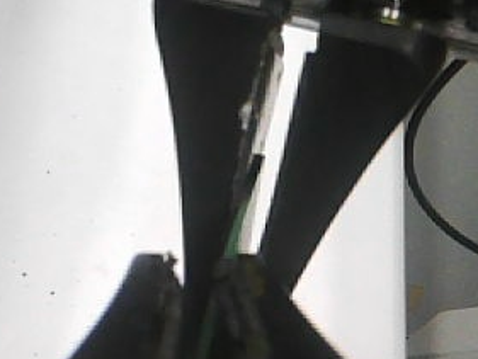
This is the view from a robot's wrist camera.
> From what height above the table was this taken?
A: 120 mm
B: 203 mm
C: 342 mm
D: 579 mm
C: 342 mm
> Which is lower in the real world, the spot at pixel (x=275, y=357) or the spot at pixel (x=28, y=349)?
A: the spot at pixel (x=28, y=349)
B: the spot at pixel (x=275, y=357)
A: the spot at pixel (x=28, y=349)
